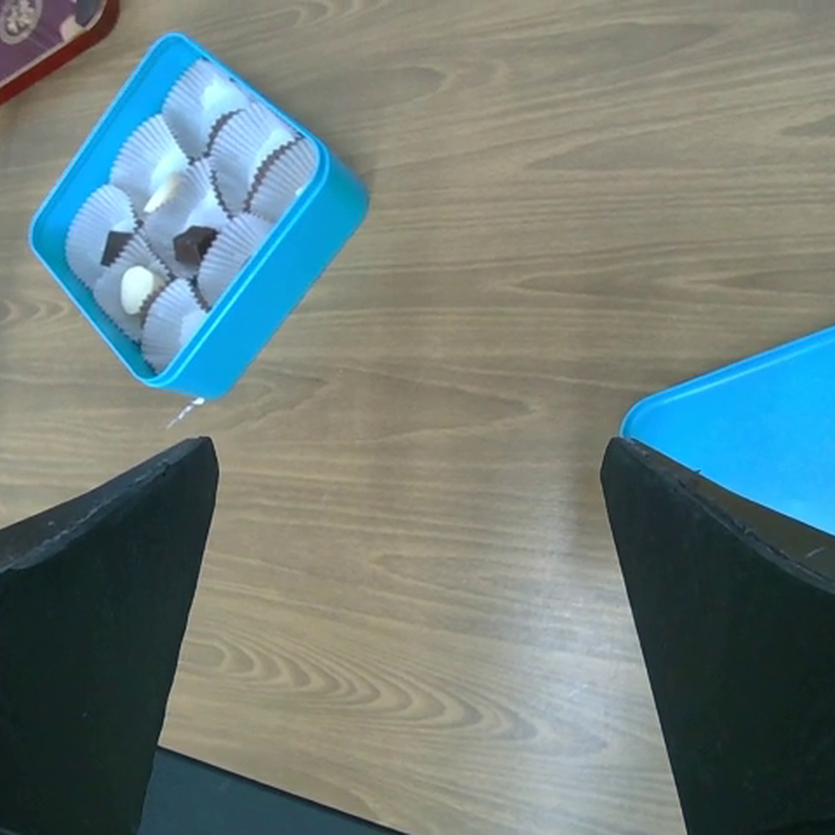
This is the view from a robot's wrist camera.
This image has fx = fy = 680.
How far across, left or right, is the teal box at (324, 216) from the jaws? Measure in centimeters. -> For the teal box at (324, 216): 5 cm to the left.
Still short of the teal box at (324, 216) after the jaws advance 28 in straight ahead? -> Nope.
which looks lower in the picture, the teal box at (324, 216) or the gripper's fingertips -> The gripper's fingertips are lower in the picture.
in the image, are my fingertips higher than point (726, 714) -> Yep.
